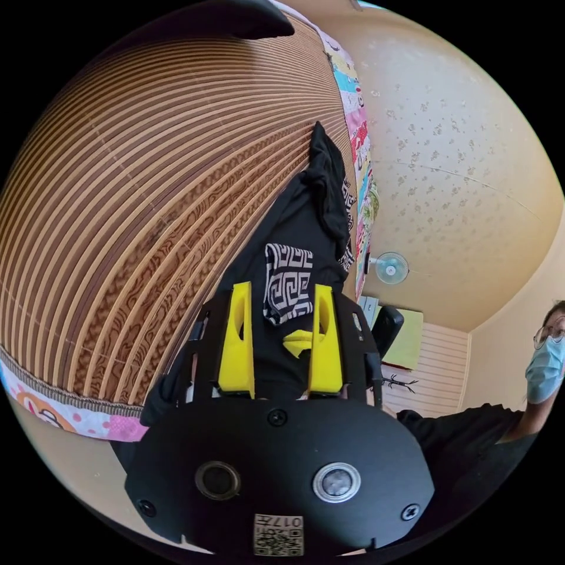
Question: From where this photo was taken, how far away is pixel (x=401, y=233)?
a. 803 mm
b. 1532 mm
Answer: b.

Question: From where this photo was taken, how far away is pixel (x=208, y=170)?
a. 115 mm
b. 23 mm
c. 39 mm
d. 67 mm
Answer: a.

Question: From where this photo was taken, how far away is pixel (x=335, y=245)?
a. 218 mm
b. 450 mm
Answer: b.

